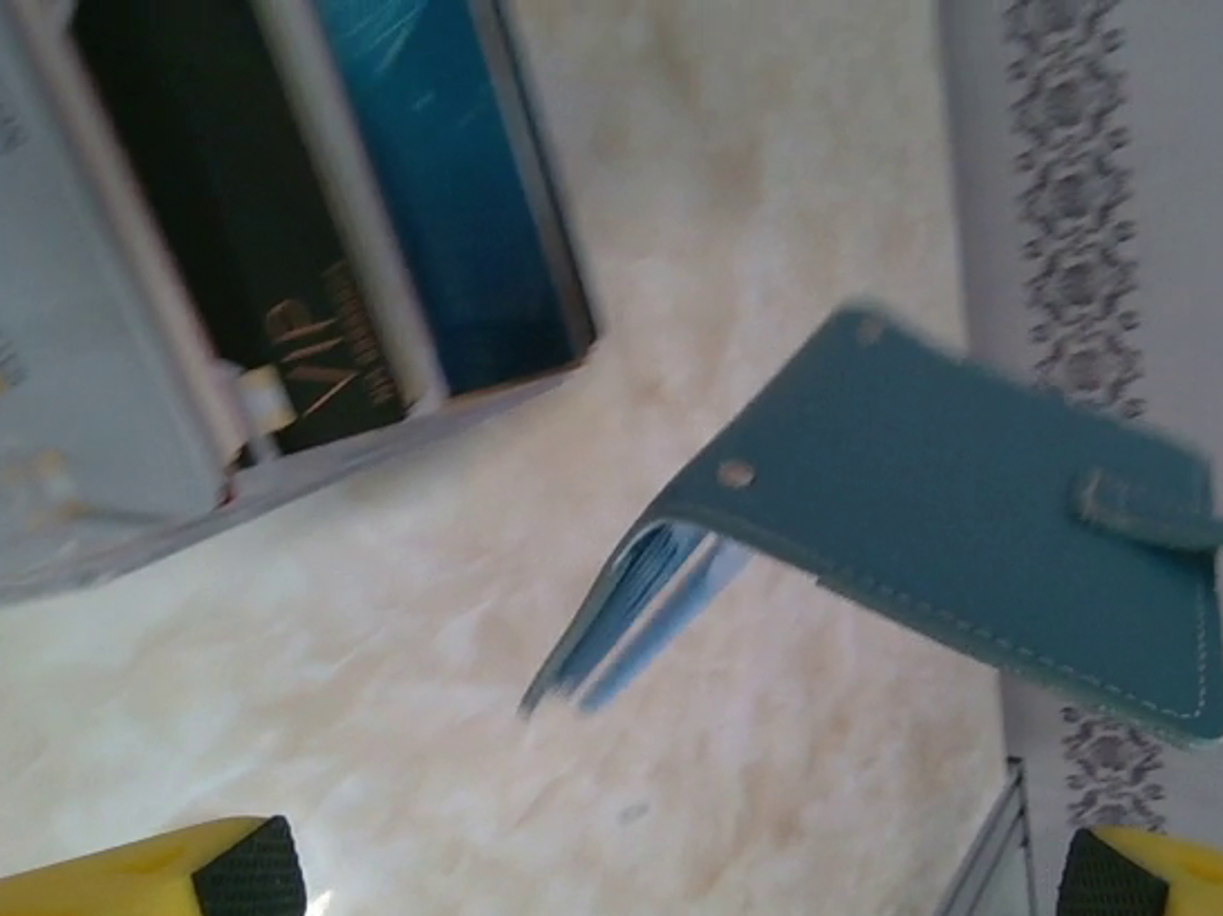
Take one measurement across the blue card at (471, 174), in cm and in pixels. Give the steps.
True span ≈ 3.3 cm
Endpoints: (381, 204), (543, 151)
Span in the image = √((543 - 381)² + (204 - 151)²) = 170 px
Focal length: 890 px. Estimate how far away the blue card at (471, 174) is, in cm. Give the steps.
Distance = focal length · true span / span in the image = 890 · 3.3 / 170 = 17.3 cm
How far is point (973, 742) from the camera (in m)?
0.636
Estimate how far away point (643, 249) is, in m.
0.324
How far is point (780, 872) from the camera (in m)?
0.401
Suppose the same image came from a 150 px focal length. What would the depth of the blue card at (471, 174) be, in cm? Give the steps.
Distance = focal length · true span / span in the image = 150 · 3.3 / 170 = 2.9 cm
